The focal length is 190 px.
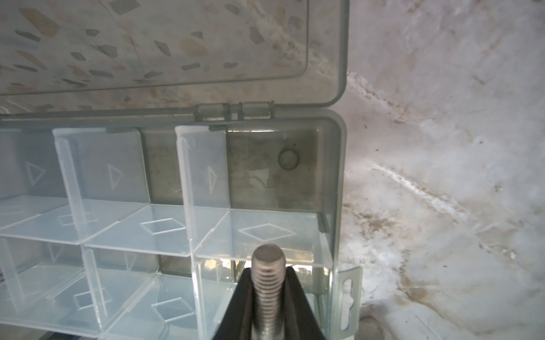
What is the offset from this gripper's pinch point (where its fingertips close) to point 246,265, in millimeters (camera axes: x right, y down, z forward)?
(-17, 21, 57)

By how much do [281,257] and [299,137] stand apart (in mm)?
81

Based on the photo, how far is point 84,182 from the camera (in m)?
0.11

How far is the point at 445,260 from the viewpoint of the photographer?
135 mm

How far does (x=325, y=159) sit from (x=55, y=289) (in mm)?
249

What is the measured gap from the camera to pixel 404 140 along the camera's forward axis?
12.5 centimetres

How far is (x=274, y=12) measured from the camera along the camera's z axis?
0.12 metres

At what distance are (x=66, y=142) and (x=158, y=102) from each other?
63mm

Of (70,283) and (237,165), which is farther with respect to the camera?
(70,283)

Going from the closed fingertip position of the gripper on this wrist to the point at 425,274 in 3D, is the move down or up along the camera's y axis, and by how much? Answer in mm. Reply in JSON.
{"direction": "down", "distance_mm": 22}

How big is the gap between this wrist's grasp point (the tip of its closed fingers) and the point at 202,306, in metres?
0.05

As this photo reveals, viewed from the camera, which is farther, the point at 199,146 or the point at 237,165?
the point at 237,165

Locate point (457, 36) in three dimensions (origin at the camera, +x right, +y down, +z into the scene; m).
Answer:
(0.109, -0.072, 0.110)

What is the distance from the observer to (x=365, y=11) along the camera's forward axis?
4.53 inches

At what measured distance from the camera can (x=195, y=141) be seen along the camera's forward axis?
0.10m

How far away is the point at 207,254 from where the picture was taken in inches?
4.21

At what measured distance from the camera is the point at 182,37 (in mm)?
136

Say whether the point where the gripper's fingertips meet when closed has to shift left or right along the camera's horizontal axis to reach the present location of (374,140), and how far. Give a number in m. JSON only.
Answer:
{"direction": "right", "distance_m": 0.072}

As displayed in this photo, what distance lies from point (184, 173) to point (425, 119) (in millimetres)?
146

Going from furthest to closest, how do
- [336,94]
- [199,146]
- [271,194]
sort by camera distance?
1. [271,194]
2. [336,94]
3. [199,146]

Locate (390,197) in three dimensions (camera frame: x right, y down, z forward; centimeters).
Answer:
(8.5, 1.8, 13.4)

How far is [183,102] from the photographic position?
0.14m

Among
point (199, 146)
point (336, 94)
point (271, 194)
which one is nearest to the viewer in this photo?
point (199, 146)

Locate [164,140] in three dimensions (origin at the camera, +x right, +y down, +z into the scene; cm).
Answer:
(-8.3, -2.1, 15.2)

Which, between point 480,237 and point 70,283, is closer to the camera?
point 480,237
